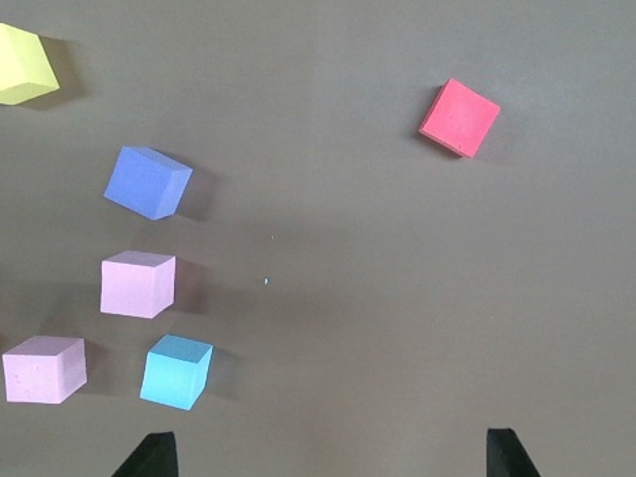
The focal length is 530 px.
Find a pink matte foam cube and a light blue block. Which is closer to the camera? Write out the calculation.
Pink matte foam cube: pixel (460, 120), depth ≈ 54.1 cm
Light blue block: pixel (178, 362), depth ≈ 59.8 cm
Depths: 54.1 < 59.8
Closer: pink matte foam cube
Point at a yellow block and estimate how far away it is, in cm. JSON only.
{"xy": [3, 63], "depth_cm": 53.8}
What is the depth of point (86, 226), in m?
0.631
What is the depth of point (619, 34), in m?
0.575
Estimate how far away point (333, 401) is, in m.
0.666
